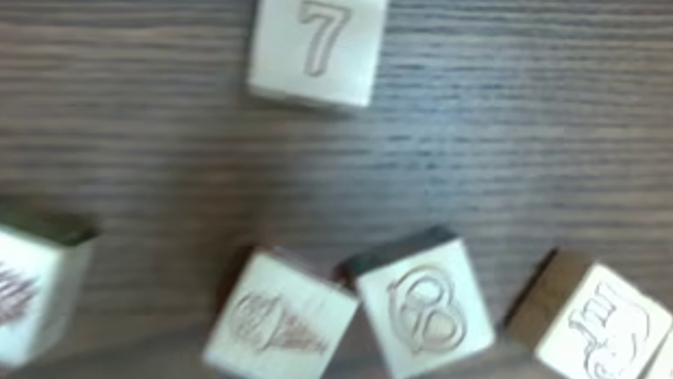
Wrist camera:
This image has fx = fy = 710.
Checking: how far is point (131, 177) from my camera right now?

20.8 cm

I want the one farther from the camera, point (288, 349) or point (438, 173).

Point (438, 173)

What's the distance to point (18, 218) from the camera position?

19.7 cm

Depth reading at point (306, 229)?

21.0 cm

